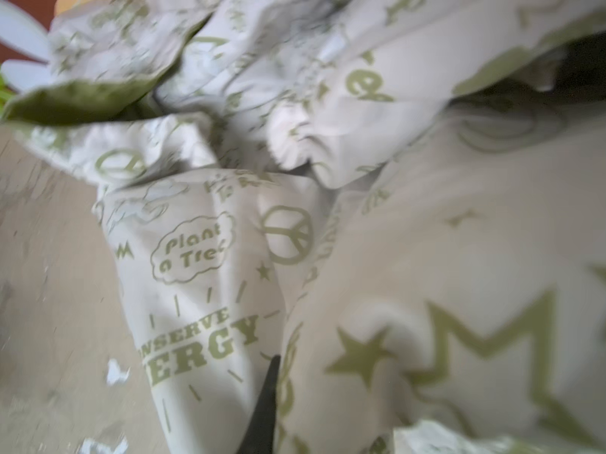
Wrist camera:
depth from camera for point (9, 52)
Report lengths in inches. Around 12 inches.
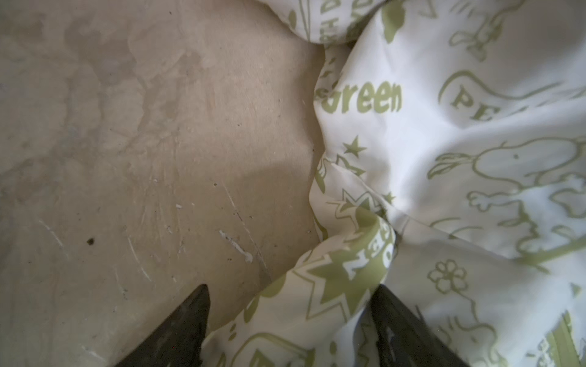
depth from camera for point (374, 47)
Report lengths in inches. Around 3 inches.
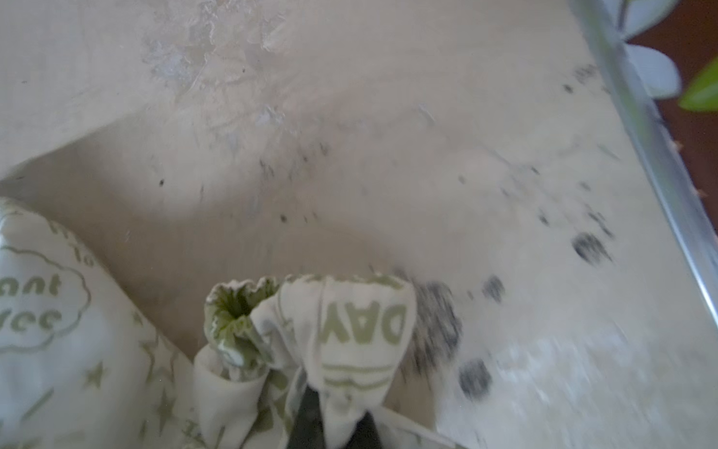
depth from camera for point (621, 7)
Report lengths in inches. Around 10 inches.
